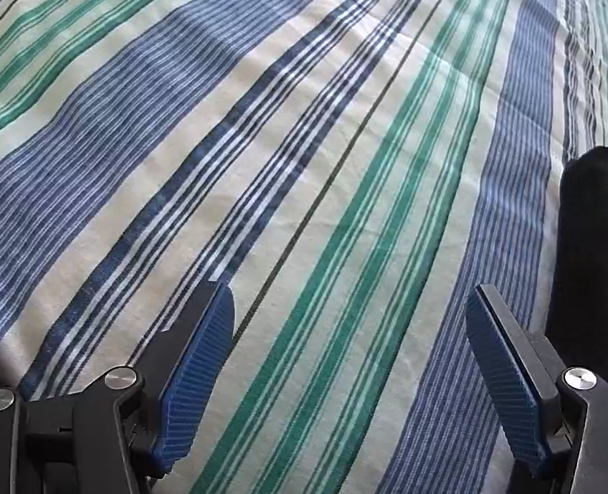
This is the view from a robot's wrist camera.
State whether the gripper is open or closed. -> The gripper is open.
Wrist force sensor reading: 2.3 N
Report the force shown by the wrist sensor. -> The wrist force sensor reads 2.3 N.
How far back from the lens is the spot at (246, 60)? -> 0.223 metres
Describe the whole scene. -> A striped cloth in blue, green, cream and dark lines fills most of the view, with a few soft wrinkles in it. Two black gripper fingers with ribbed blue pads reach in from the bottom corners, with nothing held between them. A dark black object is partly visible at the right edge.
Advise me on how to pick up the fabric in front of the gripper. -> Pinch a loose fold gently between the fingers and lift slowly so the cloth doesn't snag or tear.
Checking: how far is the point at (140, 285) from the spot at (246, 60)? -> 0.133 metres
